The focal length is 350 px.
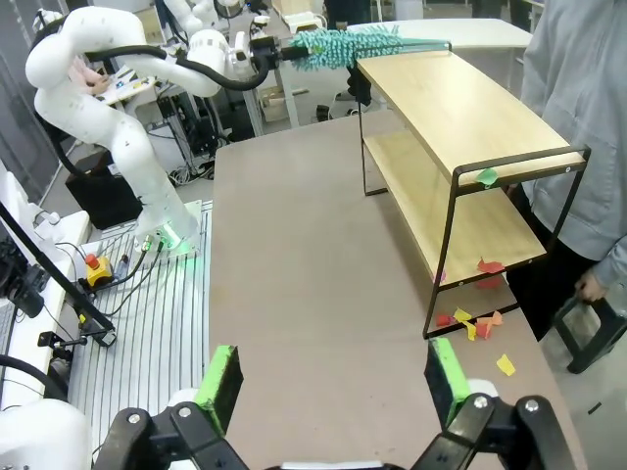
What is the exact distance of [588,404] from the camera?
1.04m

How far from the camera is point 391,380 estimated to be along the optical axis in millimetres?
548

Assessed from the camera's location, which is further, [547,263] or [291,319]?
[547,263]

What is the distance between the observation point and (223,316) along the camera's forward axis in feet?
2.25

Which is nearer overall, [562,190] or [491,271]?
[491,271]

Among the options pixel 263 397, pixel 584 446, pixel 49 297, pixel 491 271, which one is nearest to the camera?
pixel 491 271

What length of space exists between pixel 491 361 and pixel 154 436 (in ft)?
1.94

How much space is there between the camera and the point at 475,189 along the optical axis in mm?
347

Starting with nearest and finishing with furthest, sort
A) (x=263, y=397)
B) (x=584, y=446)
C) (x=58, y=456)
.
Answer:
(x=58, y=456) → (x=263, y=397) → (x=584, y=446)

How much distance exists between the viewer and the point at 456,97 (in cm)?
46.0

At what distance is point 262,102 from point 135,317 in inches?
100.07

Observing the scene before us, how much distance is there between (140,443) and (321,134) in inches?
41.95

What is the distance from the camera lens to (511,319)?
57.5cm

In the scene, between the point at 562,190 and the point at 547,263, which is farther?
the point at 547,263

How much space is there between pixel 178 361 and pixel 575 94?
1.04 meters

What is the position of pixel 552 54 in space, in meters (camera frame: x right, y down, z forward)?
(0.492, -0.388, 0.530)

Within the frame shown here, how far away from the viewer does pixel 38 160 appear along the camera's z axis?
9.823 ft

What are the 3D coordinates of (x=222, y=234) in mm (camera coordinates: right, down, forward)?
(-217, -21, 841)

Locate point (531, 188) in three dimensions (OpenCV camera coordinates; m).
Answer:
(0.515, -0.128, 0.713)

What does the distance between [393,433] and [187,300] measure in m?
0.64

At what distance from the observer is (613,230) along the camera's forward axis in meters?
0.54

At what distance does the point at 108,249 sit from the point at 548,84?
1.37 meters

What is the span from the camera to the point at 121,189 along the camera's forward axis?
7.129 ft
